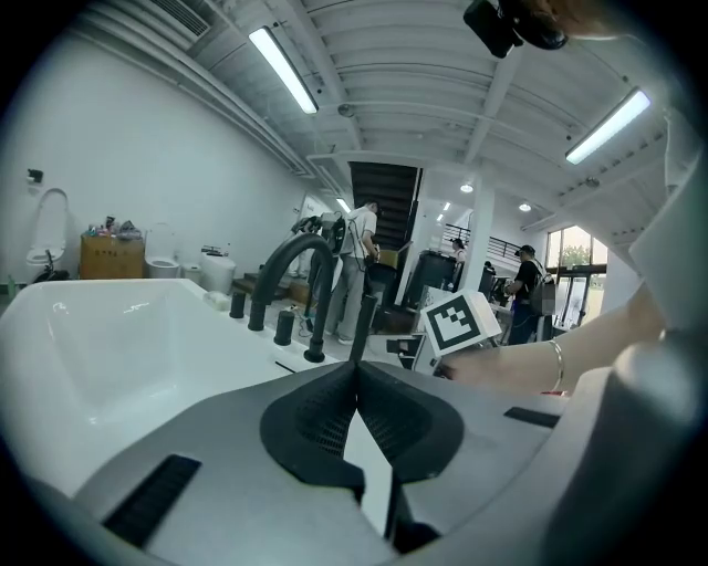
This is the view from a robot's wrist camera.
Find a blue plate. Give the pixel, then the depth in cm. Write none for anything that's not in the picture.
none
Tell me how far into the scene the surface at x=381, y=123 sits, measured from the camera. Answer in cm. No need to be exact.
225 cm
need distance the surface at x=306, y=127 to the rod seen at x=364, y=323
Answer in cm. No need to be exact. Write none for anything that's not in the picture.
389 cm
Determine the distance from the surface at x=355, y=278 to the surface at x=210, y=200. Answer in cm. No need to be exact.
282 cm
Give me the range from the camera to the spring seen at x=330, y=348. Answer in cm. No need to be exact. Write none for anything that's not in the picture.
none
